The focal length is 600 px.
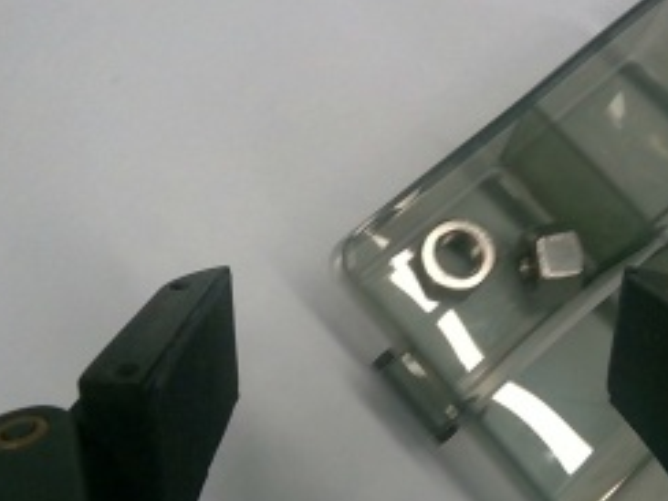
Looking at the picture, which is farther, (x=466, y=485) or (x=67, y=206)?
(x=67, y=206)

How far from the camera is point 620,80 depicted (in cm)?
19.4

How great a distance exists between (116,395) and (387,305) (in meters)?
0.115

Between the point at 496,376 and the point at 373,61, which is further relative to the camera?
the point at 373,61

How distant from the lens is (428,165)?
0.192m

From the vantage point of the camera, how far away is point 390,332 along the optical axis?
17.2 centimetres

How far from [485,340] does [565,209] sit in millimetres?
45

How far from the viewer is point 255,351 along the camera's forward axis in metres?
0.177

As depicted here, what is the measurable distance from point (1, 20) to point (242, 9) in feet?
0.270

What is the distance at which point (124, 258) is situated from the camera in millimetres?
188

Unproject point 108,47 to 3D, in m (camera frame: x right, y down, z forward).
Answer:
(-0.076, -0.068, 0.209)

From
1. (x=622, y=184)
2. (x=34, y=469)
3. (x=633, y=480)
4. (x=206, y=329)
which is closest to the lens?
(x=34, y=469)

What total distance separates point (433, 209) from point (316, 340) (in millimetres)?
54

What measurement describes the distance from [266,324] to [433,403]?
0.058 metres

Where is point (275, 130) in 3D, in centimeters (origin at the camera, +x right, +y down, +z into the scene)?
(-1.9, -3.9, 19.7)

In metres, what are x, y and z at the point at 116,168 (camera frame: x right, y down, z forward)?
(-0.069, -0.026, 0.196)

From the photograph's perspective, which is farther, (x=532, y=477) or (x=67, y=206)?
(x=67, y=206)

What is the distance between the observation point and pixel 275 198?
0.626 ft

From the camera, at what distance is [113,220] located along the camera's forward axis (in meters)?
0.191

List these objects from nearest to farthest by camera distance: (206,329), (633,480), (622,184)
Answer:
(206,329)
(633,480)
(622,184)

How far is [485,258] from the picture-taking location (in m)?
0.168

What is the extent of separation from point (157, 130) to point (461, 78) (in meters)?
0.102

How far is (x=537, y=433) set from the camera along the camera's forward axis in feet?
0.543
